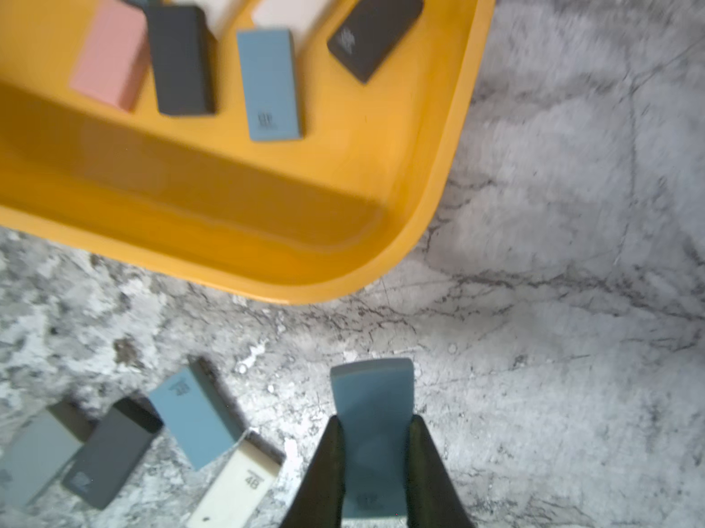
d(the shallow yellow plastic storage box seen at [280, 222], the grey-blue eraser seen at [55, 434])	0.146 meters
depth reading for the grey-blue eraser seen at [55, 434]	0.149 meters
